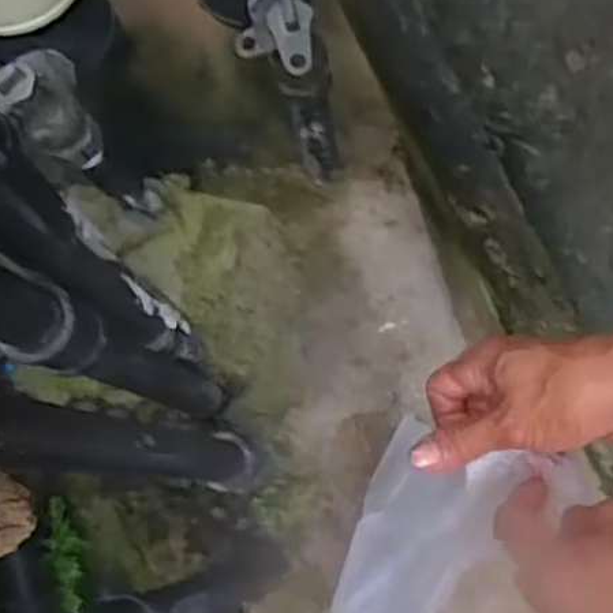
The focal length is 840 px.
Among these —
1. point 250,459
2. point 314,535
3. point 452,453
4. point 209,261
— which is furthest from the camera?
point 209,261

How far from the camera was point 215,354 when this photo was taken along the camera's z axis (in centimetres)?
64.1

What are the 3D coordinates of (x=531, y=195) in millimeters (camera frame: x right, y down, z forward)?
(274, -134, 1009)

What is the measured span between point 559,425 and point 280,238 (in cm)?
31.9

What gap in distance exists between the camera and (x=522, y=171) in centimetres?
101.9

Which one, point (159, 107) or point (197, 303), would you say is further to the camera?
point (159, 107)

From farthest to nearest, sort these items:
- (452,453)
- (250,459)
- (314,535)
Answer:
(314,535) → (250,459) → (452,453)

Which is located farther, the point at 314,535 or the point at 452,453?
the point at 314,535

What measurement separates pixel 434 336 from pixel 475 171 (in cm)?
35.5

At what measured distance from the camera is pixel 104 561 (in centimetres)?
61.8

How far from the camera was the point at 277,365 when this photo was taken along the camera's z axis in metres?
0.64

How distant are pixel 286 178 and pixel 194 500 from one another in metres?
0.26

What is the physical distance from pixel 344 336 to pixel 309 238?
0.08m

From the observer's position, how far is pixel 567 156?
1.04 metres

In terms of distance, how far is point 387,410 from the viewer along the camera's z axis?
622 mm

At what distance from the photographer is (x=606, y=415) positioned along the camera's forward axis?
392 mm

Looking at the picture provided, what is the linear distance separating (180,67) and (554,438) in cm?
48.2

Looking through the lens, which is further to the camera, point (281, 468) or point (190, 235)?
point (190, 235)

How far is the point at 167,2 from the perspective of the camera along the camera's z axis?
76.0 centimetres

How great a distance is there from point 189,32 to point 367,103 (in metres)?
0.17

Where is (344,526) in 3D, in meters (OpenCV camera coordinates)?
(0.028, 0.160, 0.604)

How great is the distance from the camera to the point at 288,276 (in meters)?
0.66

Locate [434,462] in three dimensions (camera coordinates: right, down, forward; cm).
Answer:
(6.7, 8.1, 42.9)
